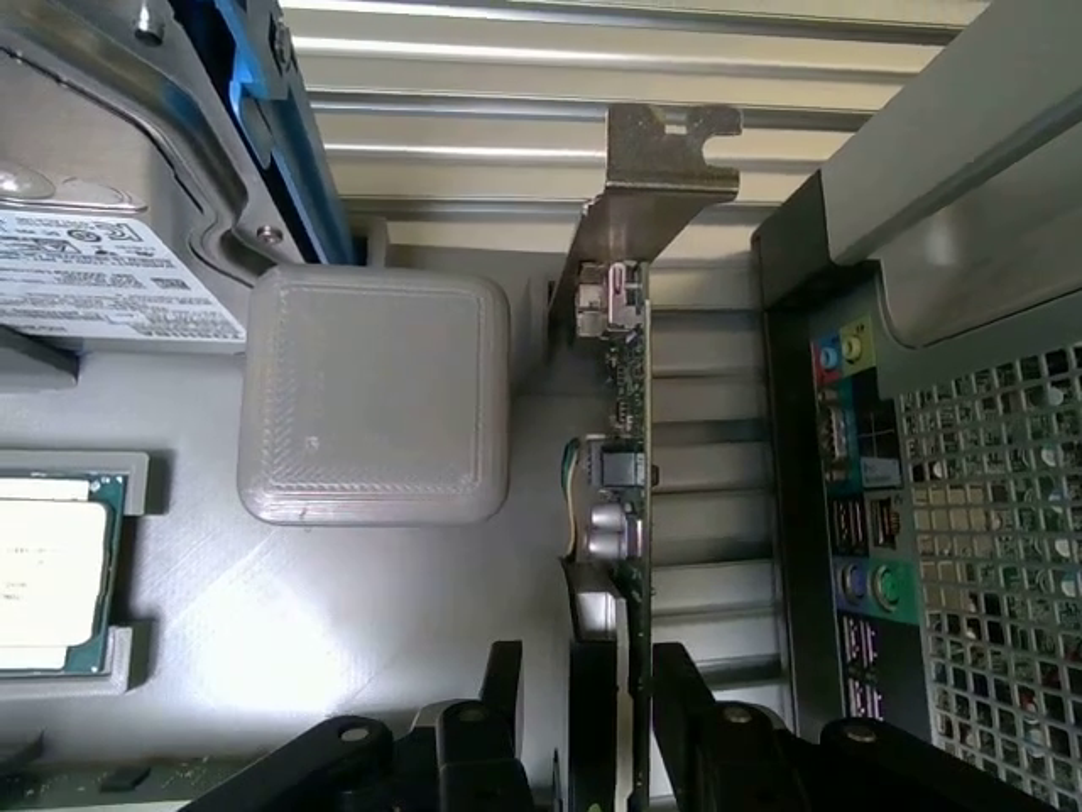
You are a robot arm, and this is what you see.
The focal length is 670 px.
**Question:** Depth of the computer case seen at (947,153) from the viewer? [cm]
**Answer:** 14.1 centimeters.

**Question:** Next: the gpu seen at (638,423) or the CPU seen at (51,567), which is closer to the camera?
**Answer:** The gpu.

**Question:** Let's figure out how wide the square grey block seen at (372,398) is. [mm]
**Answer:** 28 millimeters.

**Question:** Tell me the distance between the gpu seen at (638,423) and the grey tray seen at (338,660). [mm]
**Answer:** 122 millimeters.

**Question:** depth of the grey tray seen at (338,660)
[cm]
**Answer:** 19.5 centimeters.

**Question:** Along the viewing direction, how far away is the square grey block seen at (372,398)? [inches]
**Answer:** 2.8 inches.

